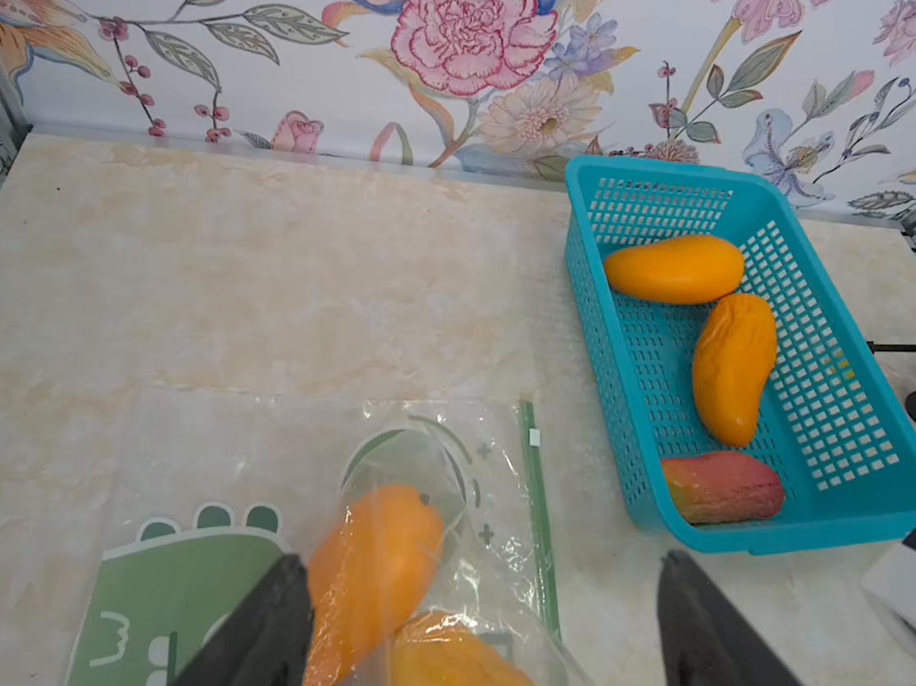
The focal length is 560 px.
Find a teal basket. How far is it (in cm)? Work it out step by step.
Location: (843, 452)
Opposite edges: (704, 167), (797, 550)
Span in pixels = √((797 - 704)² + (550 - 167)²) = 394 px
Real span ≈ 35.1 cm
Distance = focal length · real span / span in pixels = 560 · 35.1 / 394 = 49.9 cm
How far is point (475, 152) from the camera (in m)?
0.649
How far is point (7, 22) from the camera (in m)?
0.484
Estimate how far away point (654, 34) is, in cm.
56.7
